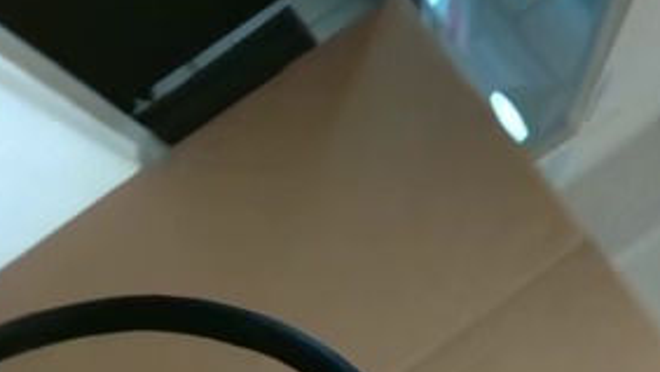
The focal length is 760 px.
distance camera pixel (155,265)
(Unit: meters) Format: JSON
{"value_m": 1.023}
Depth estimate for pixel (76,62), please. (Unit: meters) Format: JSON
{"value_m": 0.888}
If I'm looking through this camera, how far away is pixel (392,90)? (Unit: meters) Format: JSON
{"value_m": 1.013}
